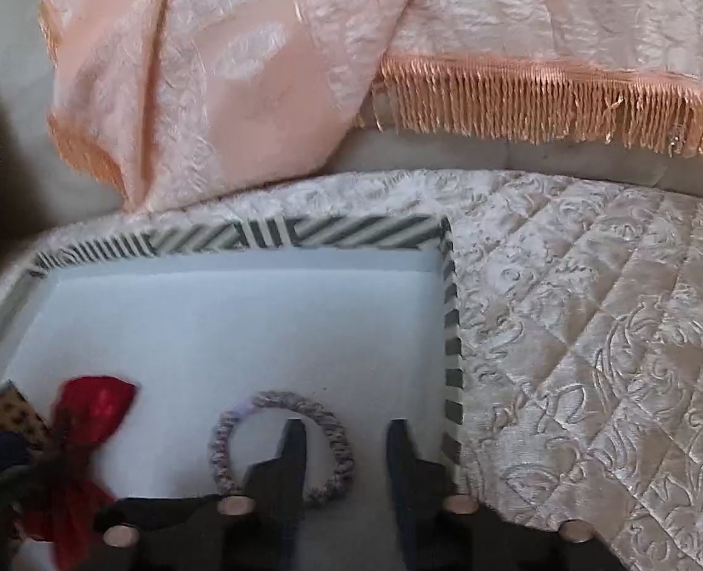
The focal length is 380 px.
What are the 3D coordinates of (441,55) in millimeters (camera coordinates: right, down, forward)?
(56, -146, 205)

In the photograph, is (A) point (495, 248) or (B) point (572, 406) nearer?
(B) point (572, 406)

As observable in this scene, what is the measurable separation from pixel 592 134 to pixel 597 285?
0.114 metres

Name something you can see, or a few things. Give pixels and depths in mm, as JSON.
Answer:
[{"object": "quilted cream bedspread", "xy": [615, 391], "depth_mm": 137}]

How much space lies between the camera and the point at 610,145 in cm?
22.7

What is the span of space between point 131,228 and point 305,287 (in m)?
0.228

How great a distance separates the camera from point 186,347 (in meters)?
0.191

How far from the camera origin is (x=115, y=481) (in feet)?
0.462

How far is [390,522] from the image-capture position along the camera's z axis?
0.118 meters

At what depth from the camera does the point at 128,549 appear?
0.053 m

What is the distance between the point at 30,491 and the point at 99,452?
0.056 metres

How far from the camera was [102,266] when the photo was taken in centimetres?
24.7

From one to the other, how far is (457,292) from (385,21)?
0.171 metres

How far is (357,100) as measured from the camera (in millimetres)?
230

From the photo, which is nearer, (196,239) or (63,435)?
(63,435)

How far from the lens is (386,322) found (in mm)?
181

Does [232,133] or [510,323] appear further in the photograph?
[232,133]

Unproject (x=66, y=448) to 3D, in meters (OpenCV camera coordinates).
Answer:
(-0.143, 0.076, 0.139)
